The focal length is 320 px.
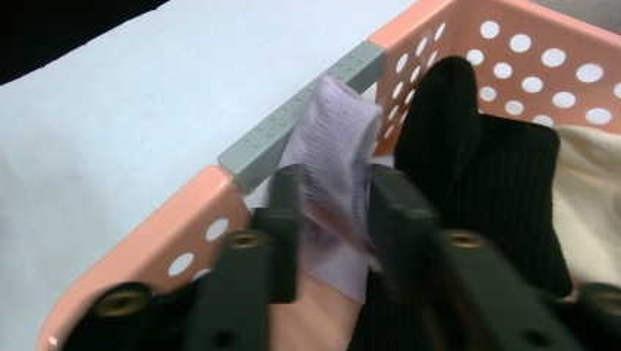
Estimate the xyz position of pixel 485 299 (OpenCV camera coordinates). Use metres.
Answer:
(0.029, 0.020, 0.051)

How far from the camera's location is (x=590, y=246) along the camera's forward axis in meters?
0.145

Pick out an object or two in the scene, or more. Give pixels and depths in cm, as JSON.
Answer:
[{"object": "lilac sock", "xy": [333, 139], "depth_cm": 9.0}, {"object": "grey handle", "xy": [295, 117], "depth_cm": 9.4}, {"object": "black ribbed sock", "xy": [485, 167], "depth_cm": 12.7}]

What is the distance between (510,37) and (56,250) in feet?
0.843

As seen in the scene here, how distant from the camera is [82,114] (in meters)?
0.227

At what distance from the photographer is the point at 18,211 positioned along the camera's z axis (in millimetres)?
189

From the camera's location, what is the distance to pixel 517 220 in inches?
4.84

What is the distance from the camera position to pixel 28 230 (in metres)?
0.182

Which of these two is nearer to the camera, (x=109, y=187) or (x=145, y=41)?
(x=109, y=187)

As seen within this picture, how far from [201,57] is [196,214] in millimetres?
197

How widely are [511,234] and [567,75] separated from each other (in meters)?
0.077

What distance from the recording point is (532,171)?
0.122 metres

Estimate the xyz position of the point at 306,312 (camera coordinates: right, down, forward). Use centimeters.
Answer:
(-0.1, 6.4, 14.8)

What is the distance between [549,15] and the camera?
5.19 inches

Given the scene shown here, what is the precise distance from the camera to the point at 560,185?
0.488 ft

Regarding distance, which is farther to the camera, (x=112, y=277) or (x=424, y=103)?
(x=424, y=103)

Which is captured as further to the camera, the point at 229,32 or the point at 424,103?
the point at 229,32

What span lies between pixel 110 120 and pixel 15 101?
8.3 centimetres
